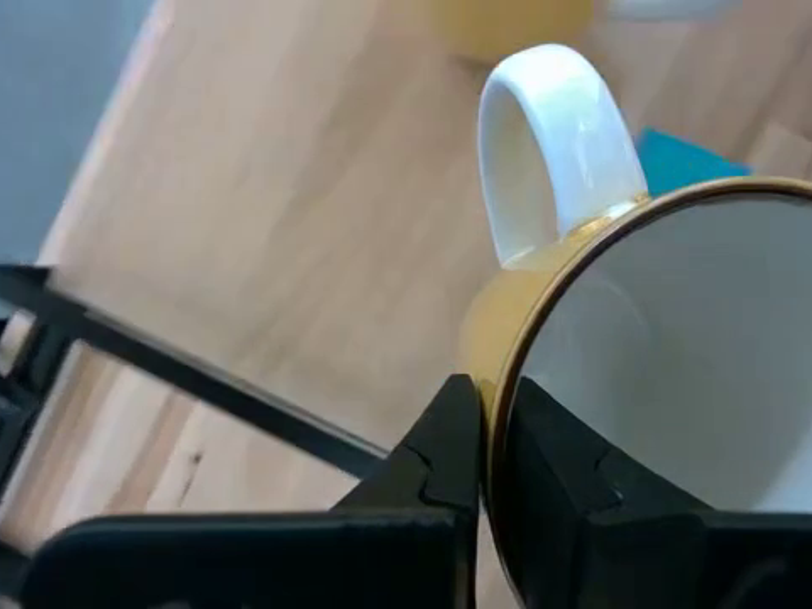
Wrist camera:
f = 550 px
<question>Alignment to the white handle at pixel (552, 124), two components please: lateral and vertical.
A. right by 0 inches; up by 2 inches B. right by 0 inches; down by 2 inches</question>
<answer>A</answer>
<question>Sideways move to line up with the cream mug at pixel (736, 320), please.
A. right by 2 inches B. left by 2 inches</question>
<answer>A</answer>
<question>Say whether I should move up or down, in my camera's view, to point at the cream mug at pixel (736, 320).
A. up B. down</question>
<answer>A</answer>
